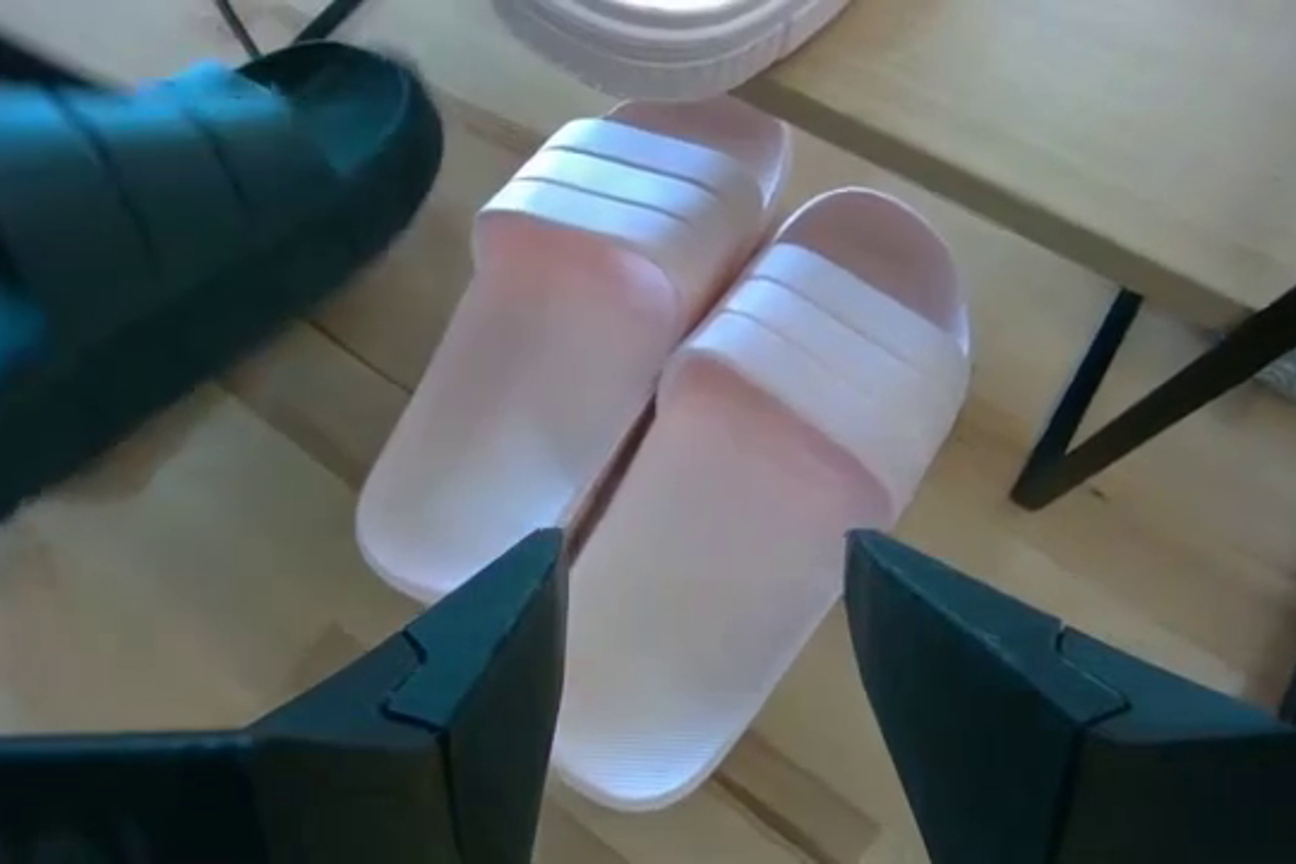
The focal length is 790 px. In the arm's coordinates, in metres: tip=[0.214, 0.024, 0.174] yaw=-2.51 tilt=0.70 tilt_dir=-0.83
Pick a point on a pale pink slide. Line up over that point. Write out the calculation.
Pale pink slide: at (651, 49)
Spot straight below the gripper: (725, 646)
Error right in the image ≈ -0.014 m
Error up in the image ≈ 0.117 m
Image right, in the arm's axes = (cos(yaw), sin(yaw)) = (cos(-2.51), sin(-2.51)) = (-0.807, -0.590)
Image up, in the arm's axes = (-sin(yaw), cos(yaw)) = (0.590, -0.807)
Move = error right × image right + error up × image up = -0.014 × (-0.807, -0.590) + 0.117 × (0.590, -0.807) = (0.080, -0.086) m
Goal = tip + move = (0.214, 0.024) + (0.080, -0.086) = (0.294, -0.062) m
Distance to move = √(0.080² + (-0.086)²) = 0.117 m
Lined up already (within 0.02 m)? 0.117 ≥ 0.02, so no
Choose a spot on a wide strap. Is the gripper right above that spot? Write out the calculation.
Wide strap: at (807, 332)
Spot straight below the gripper: (725, 646)
Error right in the image ≈ 0.030 m
Error up in the image ≈ 0.102 m
Image right, in the arm's axes = (cos(yaw), sin(yaw)) = (cos(-2.51), sin(-2.51)) = (-0.807, -0.590)
Image up, in the arm's axes = (-sin(yaw), cos(yaw)) = (0.590, -0.807)
Move = error right × image right + error up × image up = 0.030 × (-0.807, -0.590) + 0.102 × (0.590, -0.807) = (0.036, -0.100) m
Goal = tip + move = (0.214, 0.024) + (0.036, -0.100) = (0.250, -0.076) m
Distance to move = √(0.036² + (-0.100)²) = 0.106 m
Lined up (within 0.02 m)? 0.106 ≥ 0.02, so no
